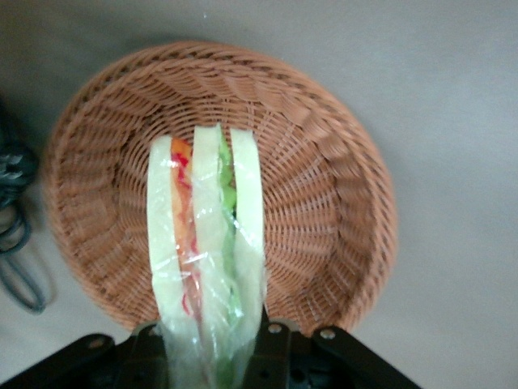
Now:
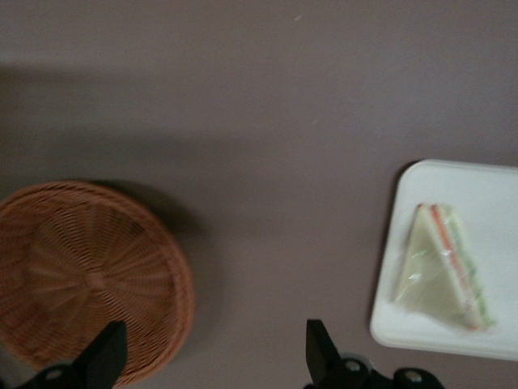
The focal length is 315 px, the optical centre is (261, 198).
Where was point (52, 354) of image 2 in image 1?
[123, 289]
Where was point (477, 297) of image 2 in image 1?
out of view
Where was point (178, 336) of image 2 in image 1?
hidden
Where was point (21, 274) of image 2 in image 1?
[111, 169]
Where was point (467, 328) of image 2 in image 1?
out of view
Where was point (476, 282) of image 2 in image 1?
out of view
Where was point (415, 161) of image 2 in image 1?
out of view
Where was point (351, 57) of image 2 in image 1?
out of view
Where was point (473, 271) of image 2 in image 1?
out of view
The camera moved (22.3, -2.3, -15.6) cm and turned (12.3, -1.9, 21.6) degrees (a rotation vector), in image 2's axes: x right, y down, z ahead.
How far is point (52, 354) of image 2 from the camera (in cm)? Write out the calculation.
In image 1: (123, 289)
Lens distortion: small
With the camera's turn undone = (123, 289) rotated by (-12.3, 1.9, -21.6) degrees = (181, 414)
Parallax in x = 181 - 52 = 129 px
Pixels from centre = 181 - 261 = -80 px
Depth = (focal length * move right - pixels from centre * move ahead) / parallax = (315 * 22.3 - (-80) * (-15.6)) / 129 = (7024.5 - 1248) / 129 = 5776.5 / 129 = 44.8 cm
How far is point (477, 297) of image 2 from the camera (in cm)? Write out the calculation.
In image 1: out of view, so can't triangulate
Depth by eye: about 42.9 cm
